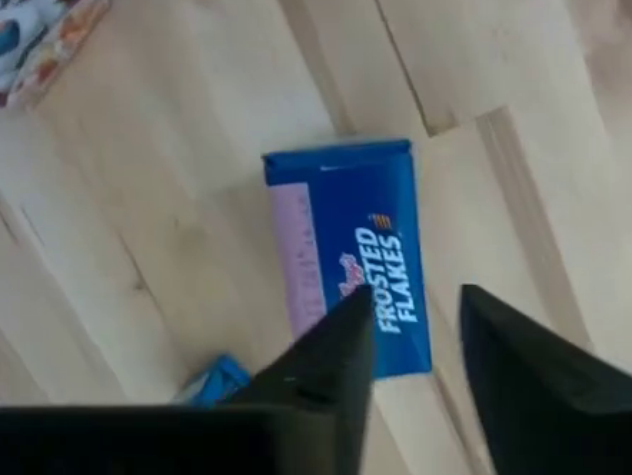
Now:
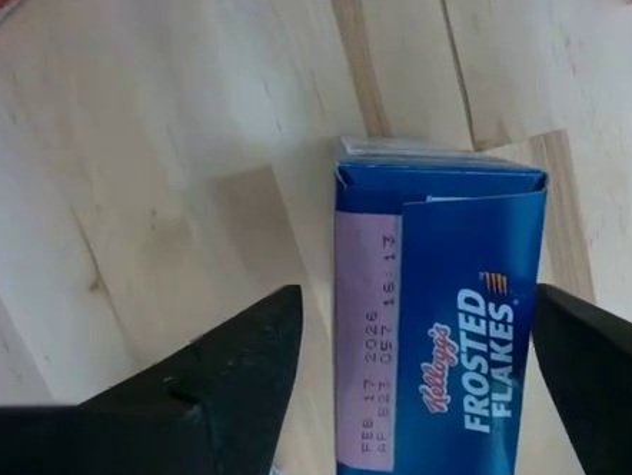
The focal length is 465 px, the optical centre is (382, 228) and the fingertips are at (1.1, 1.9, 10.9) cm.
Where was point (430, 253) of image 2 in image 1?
[333, 205]
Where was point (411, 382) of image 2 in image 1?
[334, 298]
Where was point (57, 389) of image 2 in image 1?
[121, 374]
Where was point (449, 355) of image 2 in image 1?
[358, 276]
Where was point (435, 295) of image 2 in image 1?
[339, 234]
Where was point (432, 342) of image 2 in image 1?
[344, 268]
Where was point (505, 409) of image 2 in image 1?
[409, 315]
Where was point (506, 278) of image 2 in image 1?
[389, 217]
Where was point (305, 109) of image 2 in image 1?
[283, 120]
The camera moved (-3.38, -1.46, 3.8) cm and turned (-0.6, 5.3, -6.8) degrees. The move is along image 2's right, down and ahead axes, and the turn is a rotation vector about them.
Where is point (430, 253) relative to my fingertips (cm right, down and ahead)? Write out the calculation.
Match in image 1: (333, 205)
Lens distortion: small
Without the rotation = (333, 205) rotated by (0.6, -5.3, 6.8) degrees = (292, 191)
Disparity in x = 292 − 430 = -138 px
Pixels from centre = 292 − 382 = -90 px
Depth = (focal length × move right − pixels from centre × move ahead) ÷ disparity = (465 × (-3.38) − (-90) × 3.8) ÷ (-138) = (-1571.7 − (-342)) ÷ (-138) = -1229.7 ÷ (-138) = 8.9 cm
Right of the camera = (x − centre x) × depth ÷ focal length = (430 − 382) × 8.9 ÷ 465 = 0.9 cm
Down from the camera = (y − centre y) × depth ÷ focal length = (253 − 228) × 8.9 ÷ 465 = 0.5 cm
Offset = (right, down, depth) − fingertips = (0.9, 0.5, 8.9) − (1.1, 1.9, 10.9) = (-0.2, -1.4, -2.0) cm
Between the fingers? no
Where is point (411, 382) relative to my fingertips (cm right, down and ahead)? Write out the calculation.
Match in image 1: (334, 298)
Lens distortion: small
Without the rotation = (334, 298) rotated by (0.6, -5.3, 6.8) degrees = (282, 285)
Disparity in x = 282 − 411 = -129 px
Pixels from centre = 282 − 382 = -100 px
Depth = (focal length × move right − pixels from centre × move ahead) ÷ disparity = (465 × (-3.38) − (-100) × 3.8) ÷ (-129) = (-1571.7 − (-380)) ÷ (-129) = -1191.7 ÷ (-129) = 9.2 cm
Right of the camera = (x − centre x) × depth ÷ focal length = (411 − 382) × 9.2 ÷ 465 = 0.6 cm
Down from the camera = (y − centre y) × depth ÷ focal length = (382 − 228) × 9.2 ÷ 465 = 3.0 cm
Offset = (right, down, depth) − fingertips = (0.6, 3.0, 9.2) − (1.1, 1.9, 10.9) = (-0.5, 1.1, -1.7) cm
Between the fingers? yes
